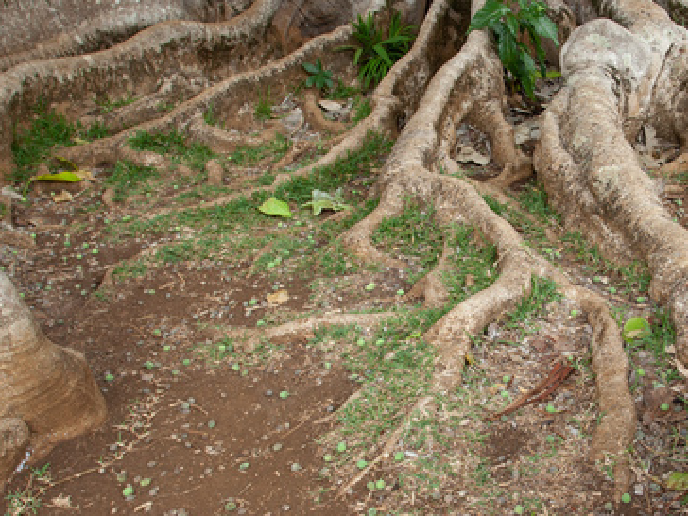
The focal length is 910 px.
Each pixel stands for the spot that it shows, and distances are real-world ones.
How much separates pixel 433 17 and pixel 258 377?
2982mm

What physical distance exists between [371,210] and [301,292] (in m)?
0.61

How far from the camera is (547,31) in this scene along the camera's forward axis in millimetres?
5168

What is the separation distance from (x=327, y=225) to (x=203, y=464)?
159 cm

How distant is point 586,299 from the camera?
347cm

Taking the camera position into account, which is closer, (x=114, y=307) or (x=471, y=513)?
(x=471, y=513)

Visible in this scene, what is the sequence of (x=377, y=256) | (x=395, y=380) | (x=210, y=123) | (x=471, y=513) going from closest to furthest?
(x=471, y=513) < (x=395, y=380) < (x=377, y=256) < (x=210, y=123)

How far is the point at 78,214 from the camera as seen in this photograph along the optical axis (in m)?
4.96

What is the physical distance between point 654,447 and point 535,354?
0.62 m

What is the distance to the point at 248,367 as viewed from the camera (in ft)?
11.7

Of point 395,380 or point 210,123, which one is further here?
point 210,123

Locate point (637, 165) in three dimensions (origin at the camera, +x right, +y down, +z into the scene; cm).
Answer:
(132, -42, 394)

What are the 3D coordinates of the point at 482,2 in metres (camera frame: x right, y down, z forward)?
(0.84, -1.50, 5.41)

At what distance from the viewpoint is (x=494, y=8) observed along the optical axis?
5.15 metres

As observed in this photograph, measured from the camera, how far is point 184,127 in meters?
5.50

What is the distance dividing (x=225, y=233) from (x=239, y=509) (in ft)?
6.01

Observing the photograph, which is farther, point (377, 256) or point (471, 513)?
point (377, 256)

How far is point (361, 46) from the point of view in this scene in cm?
599

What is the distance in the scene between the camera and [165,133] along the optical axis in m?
5.46

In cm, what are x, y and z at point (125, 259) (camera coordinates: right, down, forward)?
(-95, 2, 446)

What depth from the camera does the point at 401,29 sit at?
20.0 feet

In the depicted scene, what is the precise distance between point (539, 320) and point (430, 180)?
1.06 metres

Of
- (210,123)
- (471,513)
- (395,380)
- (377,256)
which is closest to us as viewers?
(471,513)
